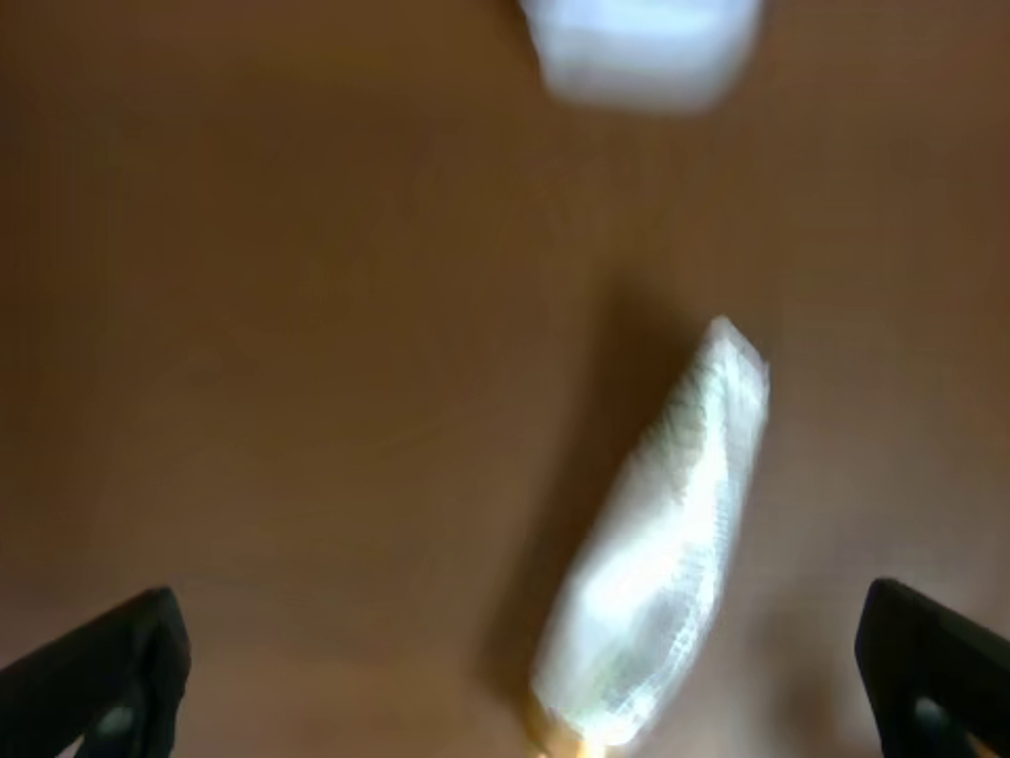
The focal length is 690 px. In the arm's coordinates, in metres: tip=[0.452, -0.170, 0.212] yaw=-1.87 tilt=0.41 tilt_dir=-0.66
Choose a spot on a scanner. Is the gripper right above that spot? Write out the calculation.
Scanner: at (636, 43)
Spot straight below the gripper: (453, 418)
Gap right in the picture ≈ 0.084 m
Gap up in the picture ≈ 0.172 m
Picture right, in the arm's axes = (cos(yaw), sin(yaw)) = (cos(-1.87), sin(-1.87)) = (-0.295, -0.956)
Picture up, in the arm's axes = (-sin(yaw), cos(yaw)) = (0.956, -0.295)
Move = gap right * picture right + gap up * picture up = 0.084 * (-0.295, -0.956) + 0.172 * (0.956, -0.295) = (0.140, -0.131) m
Target = tip + move = (0.452, -0.170) + (0.140, -0.131) = (0.592, -0.301) m
Distance to move = sqrt(0.140^2 + (-0.131)^2) = 0.192 m
Lined up (within 0.02 m)? 0.192 >= 0.02, so no
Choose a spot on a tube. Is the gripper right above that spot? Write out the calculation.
Tube: at (663, 550)
Spot straight below the gripper: (453, 418)
Gap right in the picture ≈ 0.088 m
Gap up in the picture ≈ -0.054 m
Picture right, in the arm's axes = (cos(yaw), sin(yaw)) = (cos(-1.87), sin(-1.87)) = (-0.295, -0.956)
Picture up, in the arm's axes = (-sin(yaw), cos(yaw)) = (0.956, -0.295)
Move = gap right * picture right + gap up * picture up = 0.088 * (-0.295, -0.956) + (-0.054) * (0.956, -0.295) = (-0.078, -0.068) m
Target = tip + move = (0.452, -0.170) + (-0.078, -0.068) = (0.374, -0.238) m
Distance to move = sqrt((-0.078)^2 + (-0.068)^2) = 0.103 m
Lined up (within 0.02 m)? 0.103 >= 0.02, so no
